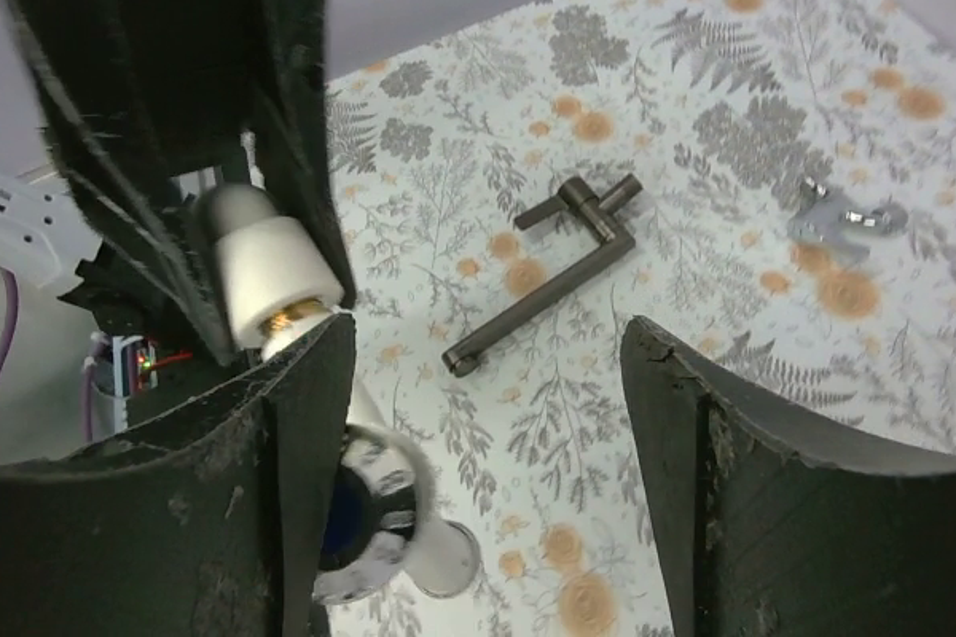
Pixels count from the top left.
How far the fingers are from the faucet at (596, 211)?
417mm
